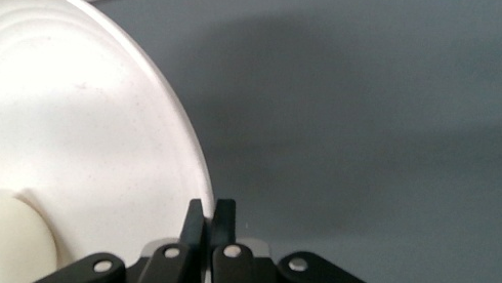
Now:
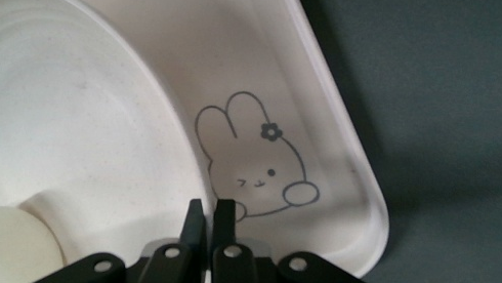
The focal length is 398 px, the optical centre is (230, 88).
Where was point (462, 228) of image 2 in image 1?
out of view
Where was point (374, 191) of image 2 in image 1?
out of view
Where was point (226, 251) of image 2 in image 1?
on the gripper
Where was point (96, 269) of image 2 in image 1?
on the gripper
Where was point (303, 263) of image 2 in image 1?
on the gripper
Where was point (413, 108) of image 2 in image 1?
out of view
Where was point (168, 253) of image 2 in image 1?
on the gripper
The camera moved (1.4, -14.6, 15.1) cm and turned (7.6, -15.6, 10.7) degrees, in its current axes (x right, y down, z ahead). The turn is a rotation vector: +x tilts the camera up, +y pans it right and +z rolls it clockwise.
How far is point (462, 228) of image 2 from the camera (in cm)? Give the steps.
Match in image 1: out of view, so can't triangulate
Depth ~ 17.0 cm
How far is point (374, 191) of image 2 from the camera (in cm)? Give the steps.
Match in image 1: out of view, so can't triangulate
Depth ~ 17.8 cm
